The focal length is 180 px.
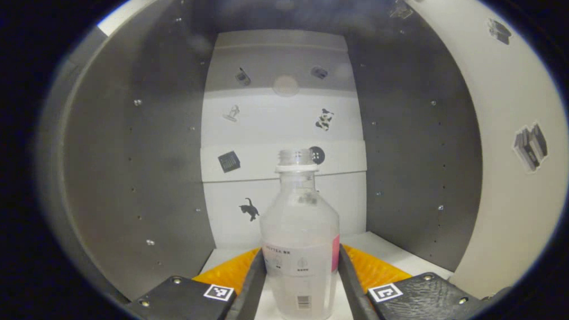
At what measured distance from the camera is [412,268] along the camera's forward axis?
0.579 ft

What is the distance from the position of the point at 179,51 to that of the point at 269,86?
0.234m

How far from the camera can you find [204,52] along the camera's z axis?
0.316 metres

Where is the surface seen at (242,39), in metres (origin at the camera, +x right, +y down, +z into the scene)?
(-0.131, -0.389, 0.395)

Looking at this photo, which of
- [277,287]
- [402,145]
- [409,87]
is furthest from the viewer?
[402,145]

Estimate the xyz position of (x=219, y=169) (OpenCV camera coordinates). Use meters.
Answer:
(-0.139, 0.022, 0.363)

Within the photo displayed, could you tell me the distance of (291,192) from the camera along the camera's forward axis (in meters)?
0.121

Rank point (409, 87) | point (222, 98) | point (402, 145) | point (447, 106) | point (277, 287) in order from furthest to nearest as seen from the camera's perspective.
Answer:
point (222, 98)
point (402, 145)
point (409, 87)
point (447, 106)
point (277, 287)

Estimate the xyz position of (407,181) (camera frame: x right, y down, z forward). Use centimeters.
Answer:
(21.0, 4.3, 25.4)

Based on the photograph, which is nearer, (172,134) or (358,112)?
(172,134)

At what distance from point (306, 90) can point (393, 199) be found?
1.099 feet

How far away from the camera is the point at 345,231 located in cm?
38.0

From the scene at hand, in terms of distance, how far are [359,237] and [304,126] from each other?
31.5 centimetres

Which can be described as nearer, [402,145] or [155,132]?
[155,132]

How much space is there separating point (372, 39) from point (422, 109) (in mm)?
240

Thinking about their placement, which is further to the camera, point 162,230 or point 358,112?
point 358,112

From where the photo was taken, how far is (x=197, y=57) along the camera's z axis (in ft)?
0.946

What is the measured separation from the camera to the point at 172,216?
0.672 feet

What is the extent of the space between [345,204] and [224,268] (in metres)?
0.342

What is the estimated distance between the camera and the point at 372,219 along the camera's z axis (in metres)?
0.362

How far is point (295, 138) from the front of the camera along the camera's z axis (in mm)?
385

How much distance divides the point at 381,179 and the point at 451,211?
0.185 metres

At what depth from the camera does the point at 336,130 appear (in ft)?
1.299
